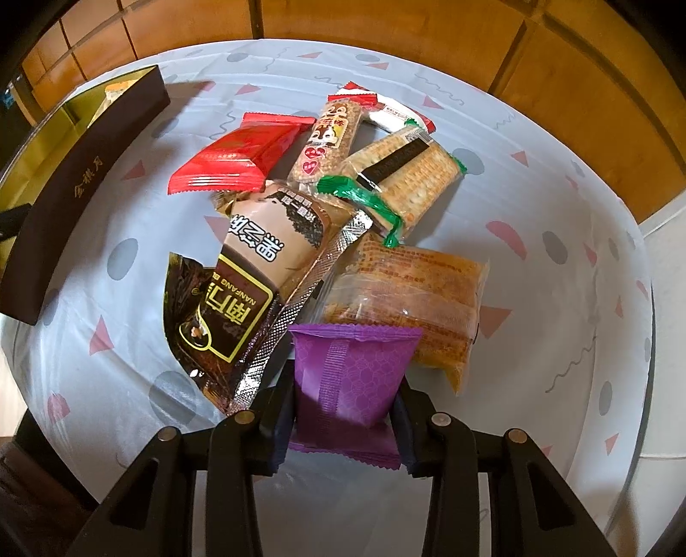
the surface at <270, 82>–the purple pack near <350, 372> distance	28 centimetres
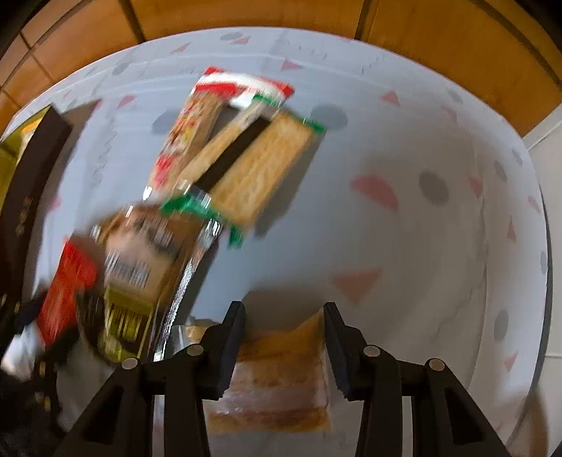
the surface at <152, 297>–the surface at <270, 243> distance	8 centimetres
